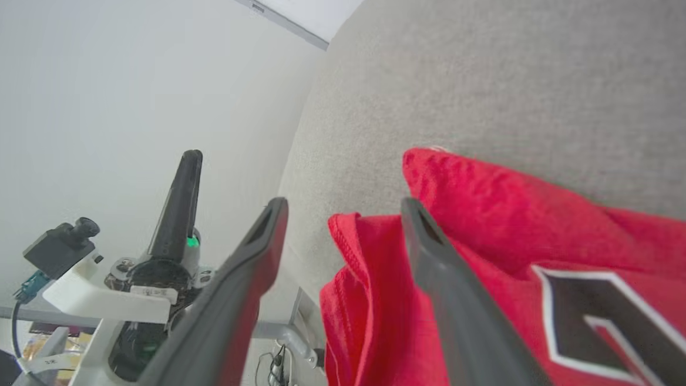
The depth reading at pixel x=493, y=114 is 179 mm.
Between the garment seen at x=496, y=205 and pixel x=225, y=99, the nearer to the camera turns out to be the garment seen at x=496, y=205.
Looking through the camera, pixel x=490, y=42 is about 197 mm away.
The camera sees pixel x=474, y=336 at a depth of 62 mm.
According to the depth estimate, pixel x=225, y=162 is 754 mm from the camera.
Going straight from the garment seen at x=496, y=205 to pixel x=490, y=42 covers 121 mm.
